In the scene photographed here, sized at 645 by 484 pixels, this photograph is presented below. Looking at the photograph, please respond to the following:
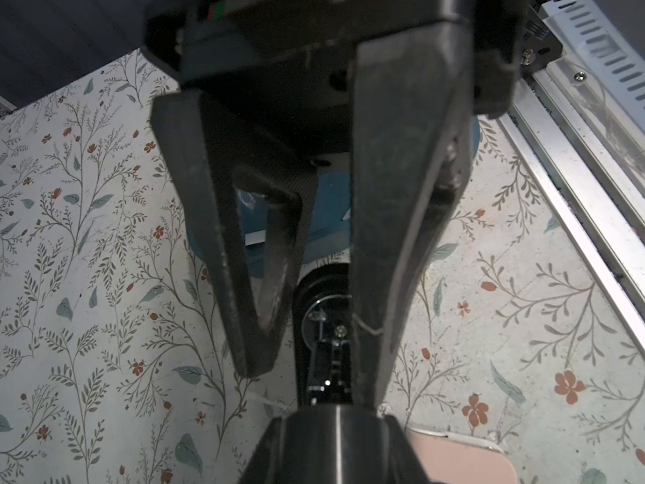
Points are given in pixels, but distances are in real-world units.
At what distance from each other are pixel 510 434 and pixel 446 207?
19.4cm

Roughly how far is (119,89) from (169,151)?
52.8 cm

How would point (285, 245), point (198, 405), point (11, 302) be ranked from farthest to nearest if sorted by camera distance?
point (11, 302) > point (198, 405) > point (285, 245)

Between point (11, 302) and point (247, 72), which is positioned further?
point (11, 302)

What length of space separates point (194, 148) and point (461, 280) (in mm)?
232

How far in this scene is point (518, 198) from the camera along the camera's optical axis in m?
0.27

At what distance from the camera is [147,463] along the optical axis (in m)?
0.27

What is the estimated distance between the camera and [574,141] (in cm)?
27.9

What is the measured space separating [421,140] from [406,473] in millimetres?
67

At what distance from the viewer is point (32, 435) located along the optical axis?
317 mm

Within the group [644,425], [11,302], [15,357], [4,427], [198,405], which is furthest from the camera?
[11,302]

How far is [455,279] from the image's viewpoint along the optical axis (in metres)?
0.26

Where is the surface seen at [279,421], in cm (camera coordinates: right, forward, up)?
(-1.2, 8.9, -4.8)

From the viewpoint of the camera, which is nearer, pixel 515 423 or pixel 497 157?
pixel 515 423

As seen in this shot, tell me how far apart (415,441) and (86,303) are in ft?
1.21

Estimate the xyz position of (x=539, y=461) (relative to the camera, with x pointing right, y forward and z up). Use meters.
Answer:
(0.144, 0.199, -0.136)

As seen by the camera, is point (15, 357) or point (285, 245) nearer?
point (285, 245)

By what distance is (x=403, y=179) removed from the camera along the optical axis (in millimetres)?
64

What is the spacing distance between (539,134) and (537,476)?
0.26 m

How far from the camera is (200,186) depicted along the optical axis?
86mm

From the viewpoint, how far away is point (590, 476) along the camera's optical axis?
0.19m

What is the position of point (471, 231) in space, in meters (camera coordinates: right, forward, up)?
(0.129, 0.268, 0.008)

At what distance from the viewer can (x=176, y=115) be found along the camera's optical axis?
8.5 centimetres
